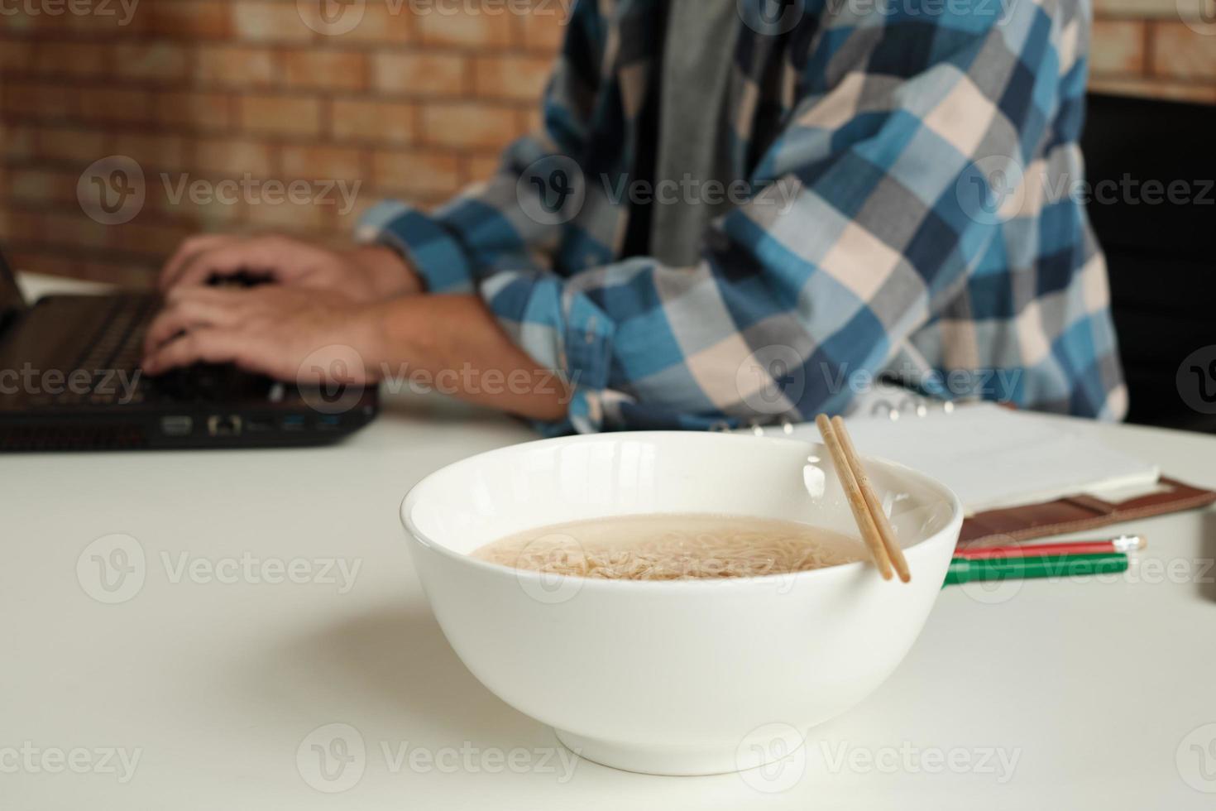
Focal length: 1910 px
- In this image, is the red pencil at pixel [1052, 547] over 200 cm away from the camera?
A: No B: Yes
- A
- Identify the one closer to the camera: point [337, 425] or the white ceramic bowl at pixel [674, 631].
A: point [337, 425] B: the white ceramic bowl at pixel [674, 631]
- B
- Could you work out the distance between the green pencil at pixel [1035, 567] and point [724, 55]?
A: 73.5 cm B: 48.2 cm C: 31.6 cm D: 20.7 cm
- B
- Tell which is farther away: the wooden chopstick at pixel [855, 497] or the green pencil at pixel [1035, 567].
A: the wooden chopstick B: the green pencil
- B
- Which is the far one, point [400, 666] or point [724, 55]?
A: point [400, 666] B: point [724, 55]
- B
